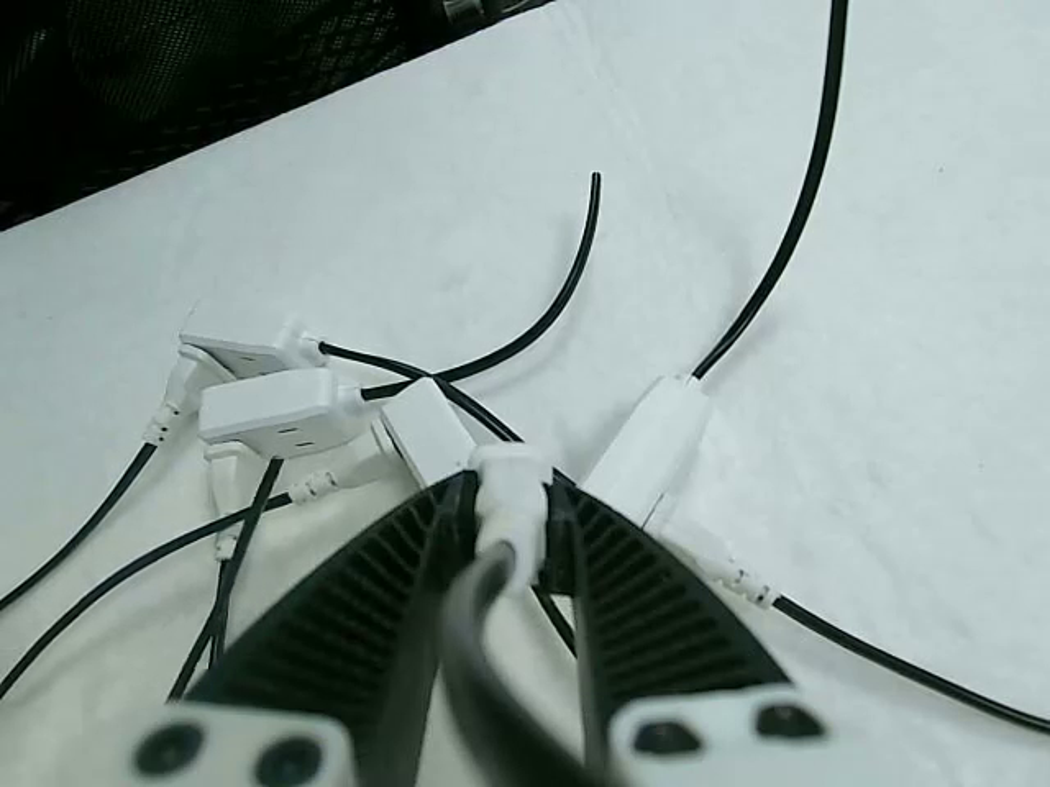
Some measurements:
Looking at this image, is the white outlet block @ x=283, y=412 too wide for a gripper whose fingers open to 20 mm? (Y/N) Y
What 3D move in camera directions (left/right, up/down, forward/back) takes the long white plug @ x=655, y=448 to the position of the white outlet block @ x=283, y=412? (Unit: millimetres) Positive means right and down and forward. -116, -9, 32
